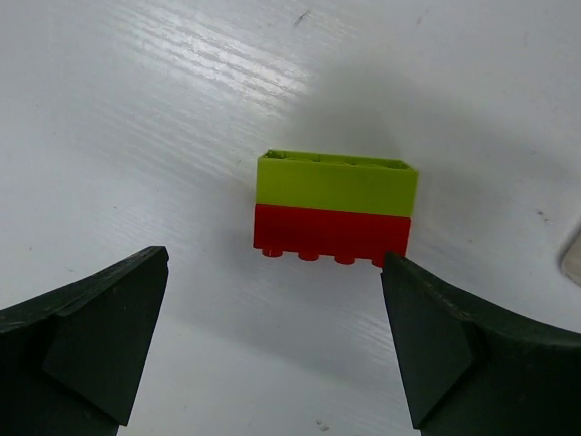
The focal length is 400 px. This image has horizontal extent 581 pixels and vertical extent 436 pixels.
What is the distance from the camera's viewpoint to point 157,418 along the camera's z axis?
0.230 metres

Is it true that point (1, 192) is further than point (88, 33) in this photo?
Yes

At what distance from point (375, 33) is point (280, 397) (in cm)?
19.1

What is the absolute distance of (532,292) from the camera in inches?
7.67

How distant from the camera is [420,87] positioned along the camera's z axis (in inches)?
6.86

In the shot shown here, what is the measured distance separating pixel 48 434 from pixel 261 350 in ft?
0.461

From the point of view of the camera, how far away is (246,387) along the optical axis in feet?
0.721

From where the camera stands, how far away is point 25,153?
0.194m

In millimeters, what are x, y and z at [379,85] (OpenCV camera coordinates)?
(39, -59, 175)

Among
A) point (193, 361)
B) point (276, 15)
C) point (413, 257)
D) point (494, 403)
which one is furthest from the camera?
point (193, 361)

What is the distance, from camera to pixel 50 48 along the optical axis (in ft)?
0.593

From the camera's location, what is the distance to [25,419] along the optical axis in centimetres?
7.2

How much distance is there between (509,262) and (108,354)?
178 millimetres

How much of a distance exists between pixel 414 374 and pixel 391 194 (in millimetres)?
70

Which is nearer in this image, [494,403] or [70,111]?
[494,403]

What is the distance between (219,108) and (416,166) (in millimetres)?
95

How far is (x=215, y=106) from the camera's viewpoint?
18.2cm

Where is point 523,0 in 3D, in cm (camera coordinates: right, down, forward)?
(9.7, -9.1, 16.3)

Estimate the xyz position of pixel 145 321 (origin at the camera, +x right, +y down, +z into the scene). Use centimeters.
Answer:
(-4.8, 3.4, 12.9)

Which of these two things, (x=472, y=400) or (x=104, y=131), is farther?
(x=104, y=131)

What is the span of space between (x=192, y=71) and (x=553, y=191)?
175 millimetres

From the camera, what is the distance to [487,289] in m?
0.196

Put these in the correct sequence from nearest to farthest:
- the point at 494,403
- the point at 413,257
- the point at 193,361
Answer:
the point at 494,403
the point at 413,257
the point at 193,361
